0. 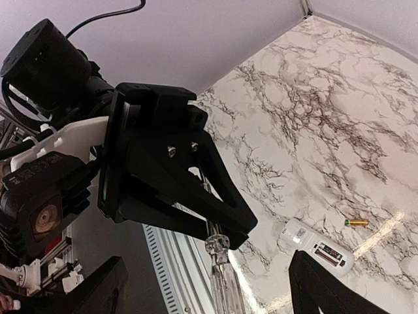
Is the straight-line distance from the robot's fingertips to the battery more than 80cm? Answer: No.
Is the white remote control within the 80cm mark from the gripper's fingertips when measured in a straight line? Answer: Yes.
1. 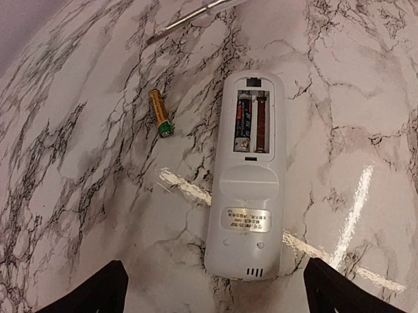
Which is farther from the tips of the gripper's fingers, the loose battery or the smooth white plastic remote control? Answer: The loose battery.
